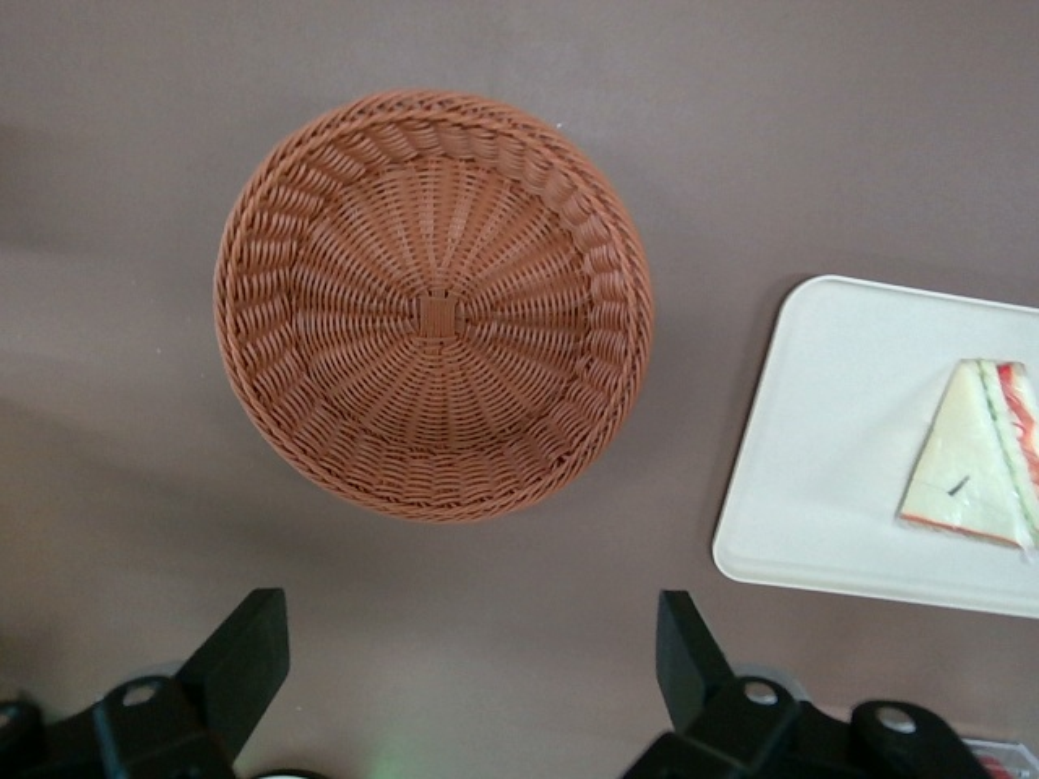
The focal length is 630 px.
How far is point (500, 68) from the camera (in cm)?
42.0
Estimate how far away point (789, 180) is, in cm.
44.5
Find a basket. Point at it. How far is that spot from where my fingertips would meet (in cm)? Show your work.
Where the fingertips would meet: at (477, 599), depth: about 16.3 cm
Basket: at (434, 304), depth: about 45.6 cm
Ahead = object depth - fingertip depth = 45.6 - 16.3 = 29.3 cm
Right of the fingertips: about -5.3 cm
Down from the fingertips: about -12.0 cm
Straight-line distance = sqrt(ahead^2 + right^2 + down^2) = sqrt(29.3^2 + (-5.3)^2 + (-12.0)^2) = 32.1 cm
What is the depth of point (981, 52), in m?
0.421
